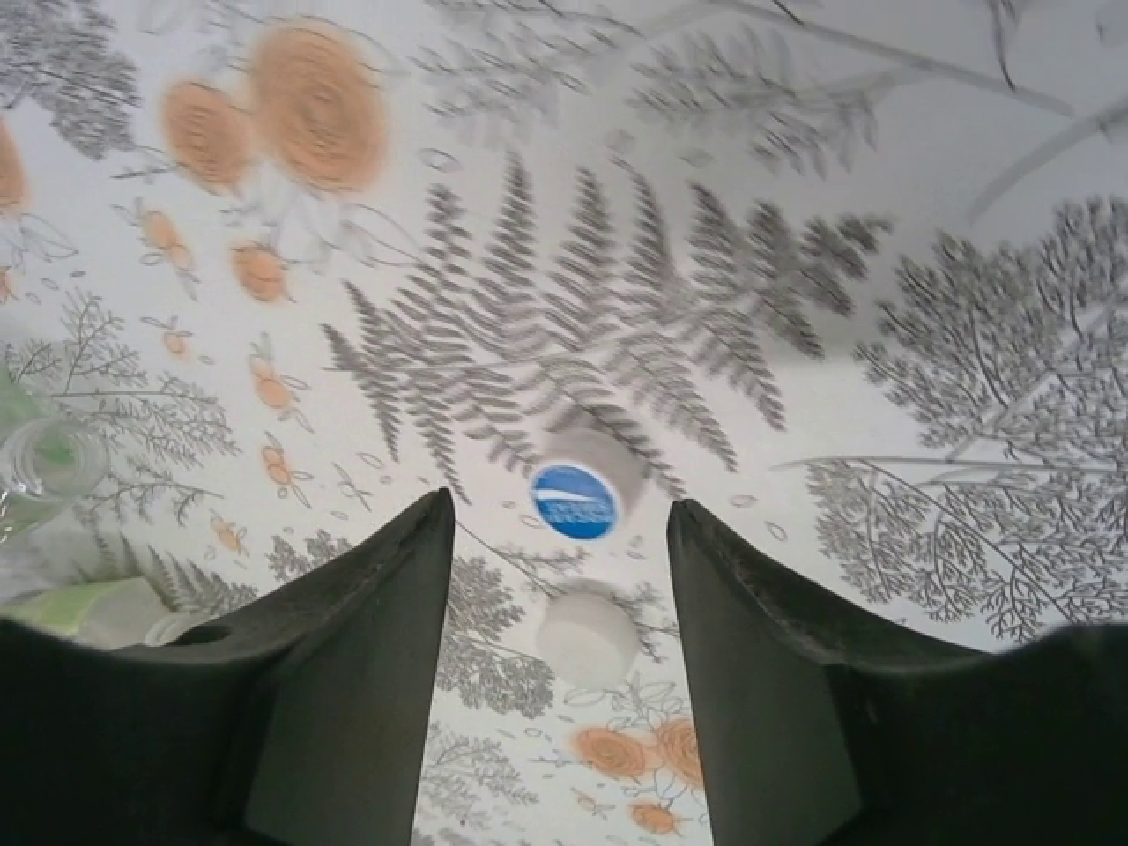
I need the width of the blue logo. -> Roughly 2.6 cm.
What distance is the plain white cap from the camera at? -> Roughly 21.6 cm.
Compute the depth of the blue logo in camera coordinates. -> Roughly 18.6 cm.
